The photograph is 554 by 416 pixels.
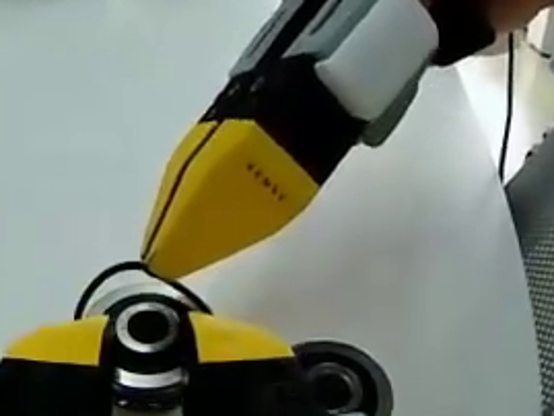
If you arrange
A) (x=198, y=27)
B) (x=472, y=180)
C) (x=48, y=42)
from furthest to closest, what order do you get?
(x=198, y=27)
(x=48, y=42)
(x=472, y=180)

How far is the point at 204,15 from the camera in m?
0.477

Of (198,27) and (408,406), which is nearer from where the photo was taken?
(408,406)

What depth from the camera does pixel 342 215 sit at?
0.219 metres

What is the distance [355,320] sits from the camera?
168mm

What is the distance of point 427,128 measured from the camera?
0.305m

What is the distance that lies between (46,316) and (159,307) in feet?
0.166

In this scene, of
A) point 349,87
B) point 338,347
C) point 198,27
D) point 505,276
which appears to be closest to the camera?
point 349,87

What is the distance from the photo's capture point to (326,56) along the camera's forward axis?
0.331ft

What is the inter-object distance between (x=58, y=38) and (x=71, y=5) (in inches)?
6.09

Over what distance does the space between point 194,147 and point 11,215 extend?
0.116 metres

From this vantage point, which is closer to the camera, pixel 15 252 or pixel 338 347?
pixel 338 347

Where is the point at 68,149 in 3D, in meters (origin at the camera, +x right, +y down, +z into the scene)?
(-0.119, -0.032, 0.228)

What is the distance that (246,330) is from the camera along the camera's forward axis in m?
0.108

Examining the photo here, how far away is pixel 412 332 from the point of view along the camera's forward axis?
166mm

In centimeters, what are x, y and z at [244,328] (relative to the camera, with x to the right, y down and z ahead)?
(-0.7, 3.1, 10.8)

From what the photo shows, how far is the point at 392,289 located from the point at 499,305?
5.5 centimetres

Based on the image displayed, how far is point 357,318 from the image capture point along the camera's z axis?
16.9 cm

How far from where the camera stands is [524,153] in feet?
6.463

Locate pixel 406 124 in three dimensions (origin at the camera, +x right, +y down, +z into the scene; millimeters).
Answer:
(97, -56, 307)

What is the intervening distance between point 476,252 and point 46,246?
0.205 m

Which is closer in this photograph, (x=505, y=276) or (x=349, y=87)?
(x=349, y=87)

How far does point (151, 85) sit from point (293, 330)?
0.226 m
